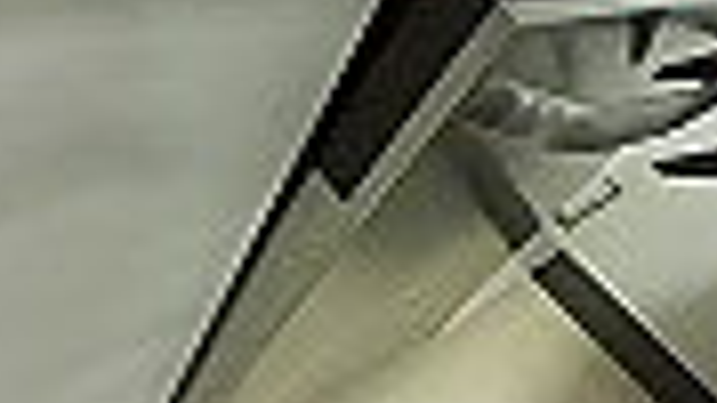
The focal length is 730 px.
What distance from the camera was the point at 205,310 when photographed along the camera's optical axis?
47.8 centimetres

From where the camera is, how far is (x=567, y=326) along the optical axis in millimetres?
1597

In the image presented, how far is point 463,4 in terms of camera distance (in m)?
0.34

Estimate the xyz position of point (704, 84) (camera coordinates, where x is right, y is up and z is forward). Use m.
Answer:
(0.297, 0.101, 0.591)

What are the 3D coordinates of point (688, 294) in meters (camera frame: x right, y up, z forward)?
(0.683, -0.194, 1.431)

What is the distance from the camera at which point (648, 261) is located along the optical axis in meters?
1.47

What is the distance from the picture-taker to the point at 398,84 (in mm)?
374

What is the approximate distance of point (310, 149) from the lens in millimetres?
400

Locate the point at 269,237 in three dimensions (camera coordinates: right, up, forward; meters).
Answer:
(-0.050, -0.021, 0.442)

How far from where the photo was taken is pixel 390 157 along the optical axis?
0.41 meters

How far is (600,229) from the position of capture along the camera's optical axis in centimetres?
151.0

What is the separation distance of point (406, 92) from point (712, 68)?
1.137 ft

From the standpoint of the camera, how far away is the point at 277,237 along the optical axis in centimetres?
44.1

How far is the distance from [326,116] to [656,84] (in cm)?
34.2
